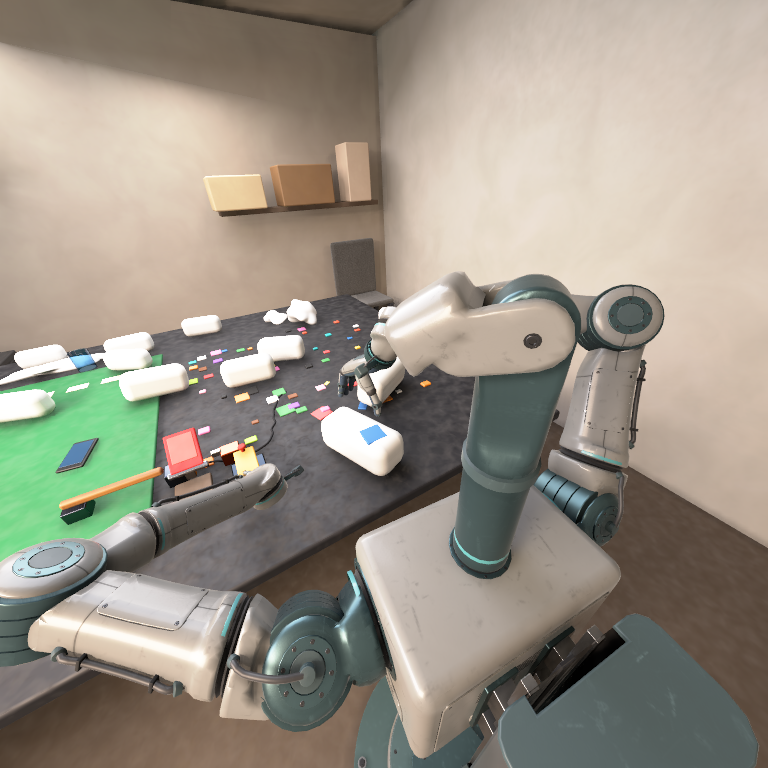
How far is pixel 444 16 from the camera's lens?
198.7 cm

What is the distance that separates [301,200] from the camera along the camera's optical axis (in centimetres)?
252.5

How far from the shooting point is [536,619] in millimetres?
293

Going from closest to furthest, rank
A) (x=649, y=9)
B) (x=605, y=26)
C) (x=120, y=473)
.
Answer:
1. (x=120, y=473)
2. (x=649, y=9)
3. (x=605, y=26)

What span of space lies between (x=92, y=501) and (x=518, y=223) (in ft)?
8.06

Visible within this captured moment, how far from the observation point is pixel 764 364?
4.116 ft

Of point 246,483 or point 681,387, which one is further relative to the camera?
point 681,387

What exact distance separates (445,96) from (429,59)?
0.997 ft

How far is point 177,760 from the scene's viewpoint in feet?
3.17

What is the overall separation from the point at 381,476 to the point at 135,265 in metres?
2.76

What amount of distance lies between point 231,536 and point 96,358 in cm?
157.4

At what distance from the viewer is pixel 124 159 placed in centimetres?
215.7

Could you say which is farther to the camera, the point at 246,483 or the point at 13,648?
the point at 246,483

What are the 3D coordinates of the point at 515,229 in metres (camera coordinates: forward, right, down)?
(2.018, 0.866, -1.018)

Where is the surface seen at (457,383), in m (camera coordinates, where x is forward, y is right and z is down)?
(1.361, 0.327, -0.002)

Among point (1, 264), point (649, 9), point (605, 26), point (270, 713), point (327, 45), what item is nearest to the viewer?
point (270, 713)

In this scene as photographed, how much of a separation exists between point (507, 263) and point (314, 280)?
6.339ft

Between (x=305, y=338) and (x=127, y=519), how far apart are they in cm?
150.8

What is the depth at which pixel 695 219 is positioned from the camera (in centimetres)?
129.7

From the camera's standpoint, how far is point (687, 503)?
1.63 metres

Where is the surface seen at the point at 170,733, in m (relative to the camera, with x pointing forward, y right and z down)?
(1.015, -0.708, 1.159)

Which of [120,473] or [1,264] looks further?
[1,264]

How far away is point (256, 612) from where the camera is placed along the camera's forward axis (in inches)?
12.63
